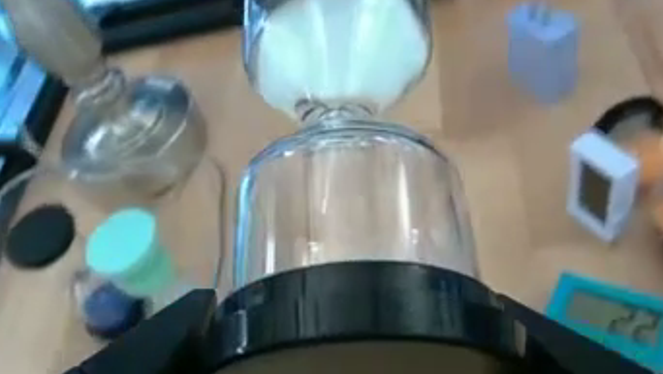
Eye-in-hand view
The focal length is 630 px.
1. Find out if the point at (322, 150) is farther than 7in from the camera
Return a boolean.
false
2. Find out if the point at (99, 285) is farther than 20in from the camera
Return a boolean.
false
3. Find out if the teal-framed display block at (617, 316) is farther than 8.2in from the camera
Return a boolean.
true
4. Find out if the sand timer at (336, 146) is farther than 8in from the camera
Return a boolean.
false
